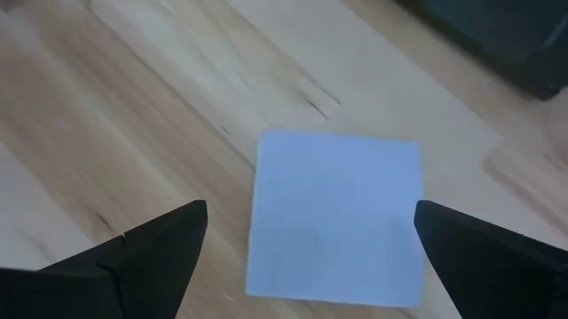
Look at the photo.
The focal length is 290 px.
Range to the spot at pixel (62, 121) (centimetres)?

Approximately 14.6 centimetres.

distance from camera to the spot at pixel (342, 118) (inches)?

Approximately 5.8 inches.

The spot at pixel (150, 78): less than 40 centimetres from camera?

Yes.

